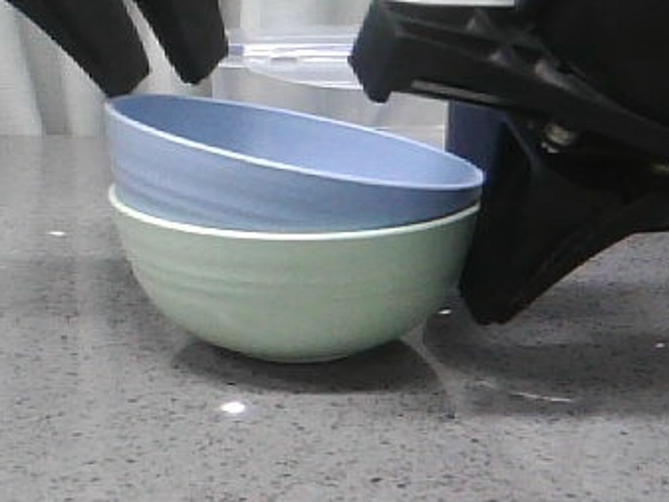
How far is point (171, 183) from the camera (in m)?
0.29
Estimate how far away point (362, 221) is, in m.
0.29
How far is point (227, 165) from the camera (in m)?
0.28
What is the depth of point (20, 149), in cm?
75.0
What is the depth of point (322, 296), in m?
0.30
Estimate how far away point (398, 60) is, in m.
0.24
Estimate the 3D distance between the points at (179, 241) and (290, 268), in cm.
3.6
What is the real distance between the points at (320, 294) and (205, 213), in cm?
4.3
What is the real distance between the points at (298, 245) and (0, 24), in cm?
53.7
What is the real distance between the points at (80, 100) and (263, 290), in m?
0.51
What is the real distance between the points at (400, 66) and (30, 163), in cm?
57.7
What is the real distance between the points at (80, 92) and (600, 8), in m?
0.57
